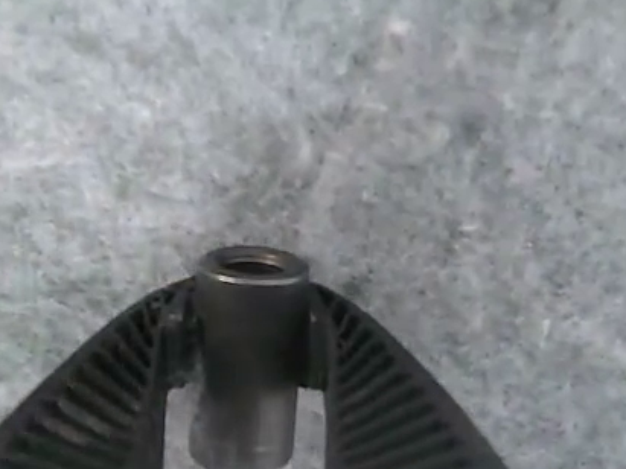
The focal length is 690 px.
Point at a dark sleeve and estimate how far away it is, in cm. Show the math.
Location: (247, 343)
Opposite edges: (199, 360), (310, 361)
Span in pixels = √((310 - 199)² + (361 - 360)²) = 111 px
True span ≈ 1.9 cm
Distance = focal length · true span / span in pixels = 690 · 1.9 / 111 = 11.8 cm
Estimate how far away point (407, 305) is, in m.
0.134
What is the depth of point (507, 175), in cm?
13.1
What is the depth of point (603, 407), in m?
0.138
